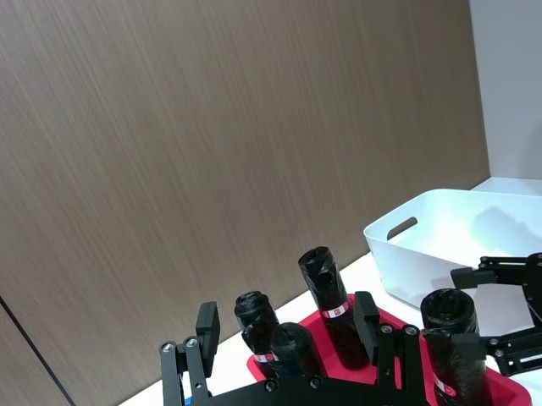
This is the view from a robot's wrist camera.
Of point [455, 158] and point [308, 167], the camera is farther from point [455, 158].
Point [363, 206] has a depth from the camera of 68.1 centimetres.
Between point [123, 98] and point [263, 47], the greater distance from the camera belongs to point [263, 47].
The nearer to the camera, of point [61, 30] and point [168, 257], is point [61, 30].
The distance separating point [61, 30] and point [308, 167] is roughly 41.7 centimetres.
